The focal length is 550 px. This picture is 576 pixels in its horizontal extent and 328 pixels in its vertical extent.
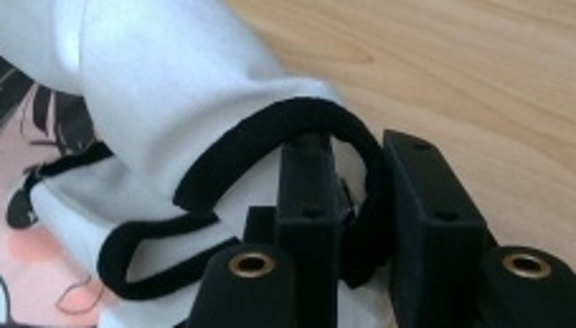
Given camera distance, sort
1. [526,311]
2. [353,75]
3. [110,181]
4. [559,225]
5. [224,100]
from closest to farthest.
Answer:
[526,311] < [224,100] < [559,225] < [110,181] < [353,75]

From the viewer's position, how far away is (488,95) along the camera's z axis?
0.194 metres

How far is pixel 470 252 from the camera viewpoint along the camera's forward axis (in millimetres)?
75

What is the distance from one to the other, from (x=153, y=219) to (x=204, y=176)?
71mm

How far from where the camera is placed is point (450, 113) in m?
0.192

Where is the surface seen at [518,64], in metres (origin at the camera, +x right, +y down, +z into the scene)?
(0.085, -0.037, 0.199)

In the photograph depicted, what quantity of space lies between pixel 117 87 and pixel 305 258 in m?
0.064

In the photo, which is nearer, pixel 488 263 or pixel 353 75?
pixel 488 263

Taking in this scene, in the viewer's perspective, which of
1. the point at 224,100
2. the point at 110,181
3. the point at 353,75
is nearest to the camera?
the point at 224,100

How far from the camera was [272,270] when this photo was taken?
0.232ft

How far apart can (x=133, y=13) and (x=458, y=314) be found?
3.58 inches

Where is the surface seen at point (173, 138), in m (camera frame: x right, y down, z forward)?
(-0.024, -0.005, 0.115)

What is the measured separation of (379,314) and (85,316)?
0.285ft

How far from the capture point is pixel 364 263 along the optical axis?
0.093m

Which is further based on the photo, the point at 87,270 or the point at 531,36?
the point at 531,36

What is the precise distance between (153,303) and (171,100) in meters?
0.078

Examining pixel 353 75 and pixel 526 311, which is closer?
pixel 526 311

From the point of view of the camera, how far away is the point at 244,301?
0.065m

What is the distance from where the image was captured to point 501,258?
0.241 feet

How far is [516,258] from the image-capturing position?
0.240 ft

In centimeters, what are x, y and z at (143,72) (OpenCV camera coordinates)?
(-3.0, -1.9, 11.6)

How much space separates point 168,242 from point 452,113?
0.106m

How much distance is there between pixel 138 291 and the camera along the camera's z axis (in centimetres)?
16.5
